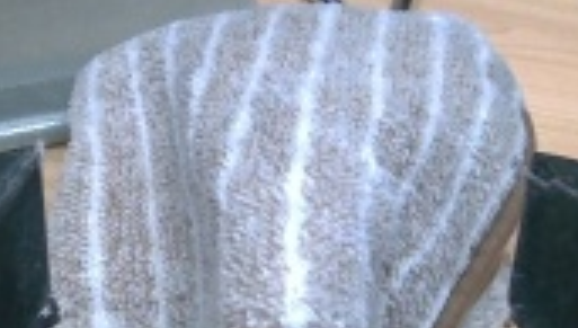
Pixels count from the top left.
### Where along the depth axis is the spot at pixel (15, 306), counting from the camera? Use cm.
8.4cm.

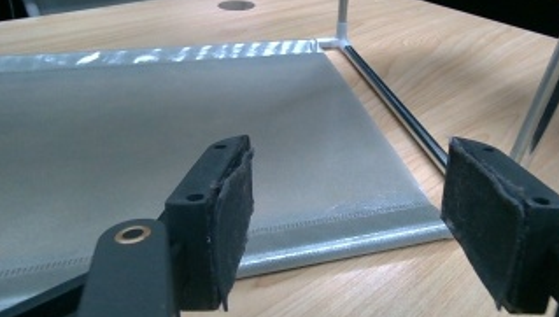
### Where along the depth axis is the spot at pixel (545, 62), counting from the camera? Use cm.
38.0cm.

